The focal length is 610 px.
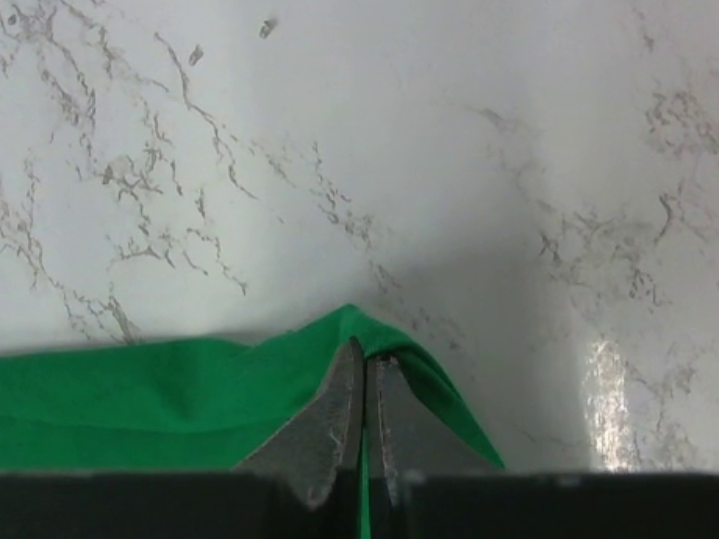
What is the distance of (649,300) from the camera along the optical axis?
182 millimetres

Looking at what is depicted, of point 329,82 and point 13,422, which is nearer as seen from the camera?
point 329,82

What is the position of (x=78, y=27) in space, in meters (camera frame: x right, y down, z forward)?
(-0.104, -0.090, 0.228)

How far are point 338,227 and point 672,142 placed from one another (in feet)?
0.349

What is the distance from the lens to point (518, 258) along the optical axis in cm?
19.1

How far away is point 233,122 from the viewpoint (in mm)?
214

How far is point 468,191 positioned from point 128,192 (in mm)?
124

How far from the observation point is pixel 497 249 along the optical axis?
0.633ft

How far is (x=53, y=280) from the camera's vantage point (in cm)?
23.9

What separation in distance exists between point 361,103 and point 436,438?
5.45 inches

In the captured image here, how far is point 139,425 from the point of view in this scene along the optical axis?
0.230m

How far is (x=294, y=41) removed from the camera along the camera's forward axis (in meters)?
0.207

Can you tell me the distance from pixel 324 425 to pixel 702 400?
139mm

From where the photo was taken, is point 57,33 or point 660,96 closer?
point 660,96

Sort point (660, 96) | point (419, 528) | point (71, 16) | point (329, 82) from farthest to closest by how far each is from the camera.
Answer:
point (71, 16) → point (329, 82) → point (660, 96) → point (419, 528)

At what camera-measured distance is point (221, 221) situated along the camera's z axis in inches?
8.58

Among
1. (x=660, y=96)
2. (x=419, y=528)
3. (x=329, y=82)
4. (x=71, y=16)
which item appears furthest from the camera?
(x=71, y=16)

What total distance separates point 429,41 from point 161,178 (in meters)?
0.106

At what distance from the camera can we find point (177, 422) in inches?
8.88

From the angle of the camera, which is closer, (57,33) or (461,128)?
(461,128)

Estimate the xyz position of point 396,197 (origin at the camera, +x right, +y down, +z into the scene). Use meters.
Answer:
(0.012, -0.023, 0.201)

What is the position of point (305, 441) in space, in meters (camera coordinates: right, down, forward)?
(-0.008, 0.025, 0.088)

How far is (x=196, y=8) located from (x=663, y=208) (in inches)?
6.65
